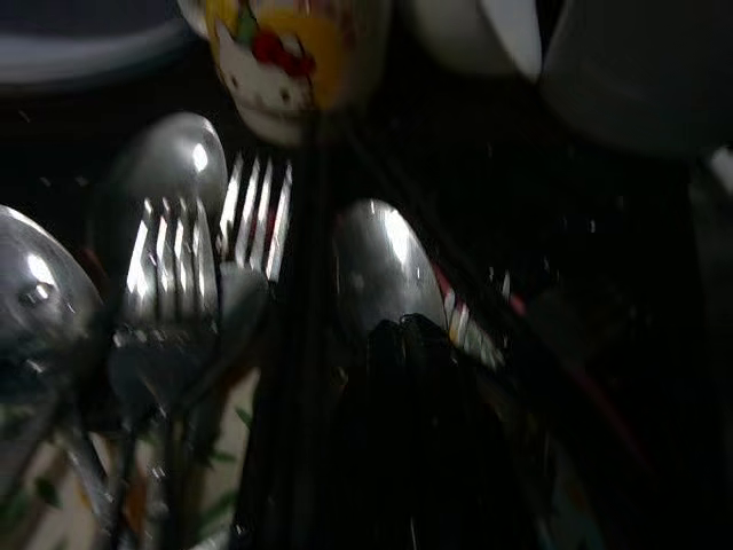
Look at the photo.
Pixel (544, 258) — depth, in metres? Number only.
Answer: 0.193
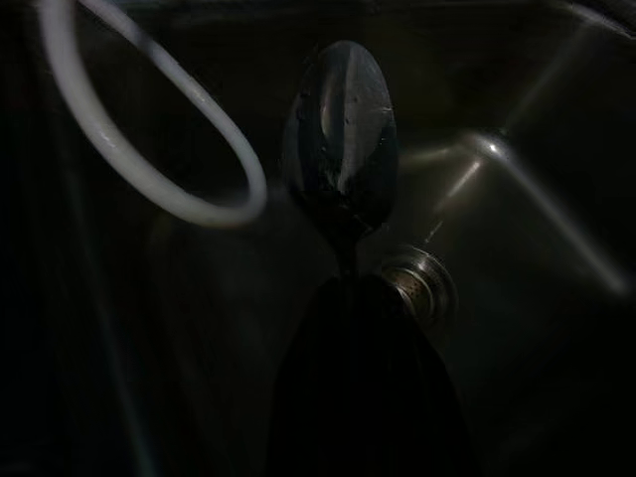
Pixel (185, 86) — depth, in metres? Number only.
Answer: 0.226
